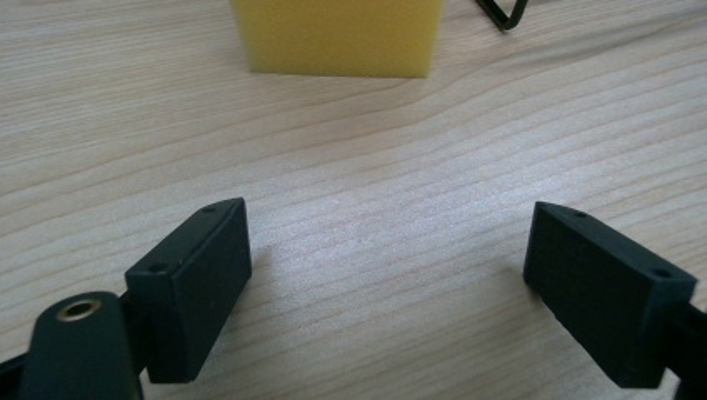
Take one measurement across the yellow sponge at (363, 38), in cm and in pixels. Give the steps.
Physical size ≈ 6.6 cm
Opposite edges: (242, 38), (434, 38)
Apparent size = 434 − 242 = 192 px
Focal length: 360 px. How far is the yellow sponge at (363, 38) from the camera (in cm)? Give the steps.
Depth = focal length × physical size / apparent size = 360 × 6.6 / 192 = 12.4 cm
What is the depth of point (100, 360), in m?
0.049
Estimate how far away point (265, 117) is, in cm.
13.0
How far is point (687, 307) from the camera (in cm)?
6.1
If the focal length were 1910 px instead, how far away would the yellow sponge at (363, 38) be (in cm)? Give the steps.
Depth = focal length × physical size / apparent size = 1910 × 6.6 / 192 = 65.7 cm
